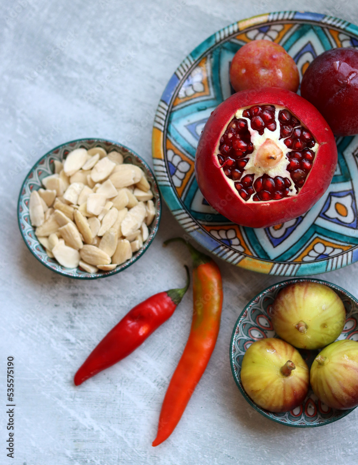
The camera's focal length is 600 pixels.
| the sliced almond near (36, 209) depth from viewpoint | 417 mm. |
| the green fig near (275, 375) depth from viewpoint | 382 mm. |
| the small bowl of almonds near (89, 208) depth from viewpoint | 411 mm. |
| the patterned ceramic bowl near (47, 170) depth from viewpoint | 426 mm. |
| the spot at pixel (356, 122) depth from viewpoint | 385 mm. |
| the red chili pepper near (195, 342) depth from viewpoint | 419 mm. |
